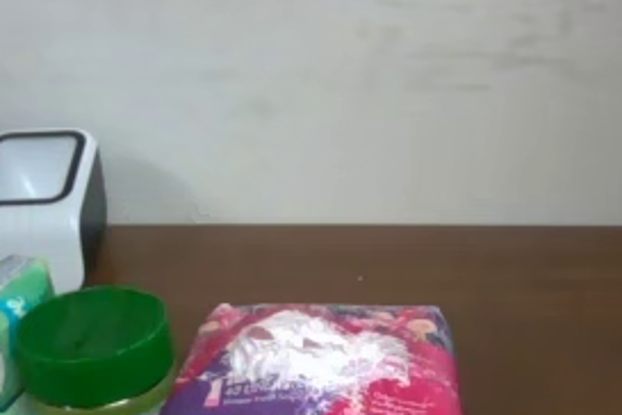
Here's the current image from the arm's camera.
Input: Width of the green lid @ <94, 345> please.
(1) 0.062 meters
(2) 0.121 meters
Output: 1
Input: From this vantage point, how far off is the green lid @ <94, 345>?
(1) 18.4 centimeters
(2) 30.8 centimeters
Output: 2
